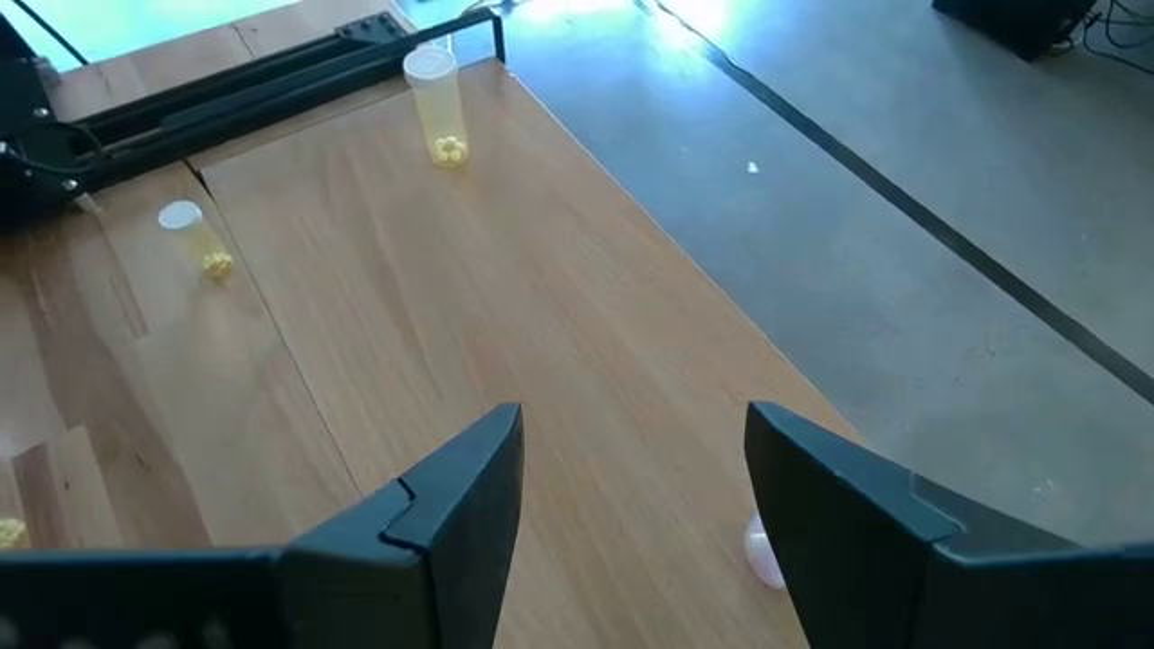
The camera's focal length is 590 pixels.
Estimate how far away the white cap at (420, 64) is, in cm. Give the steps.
Physical size ≈ 2.6 cm
Opposite edges: (402, 64), (455, 64)
Size in pixels = 455 − 402 = 53 px
Depth = focal length × physical size / size in pixels = 590 × 2.6 / 53 = 28.9 cm
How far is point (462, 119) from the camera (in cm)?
33.0
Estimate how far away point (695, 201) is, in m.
1.67
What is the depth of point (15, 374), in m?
0.41
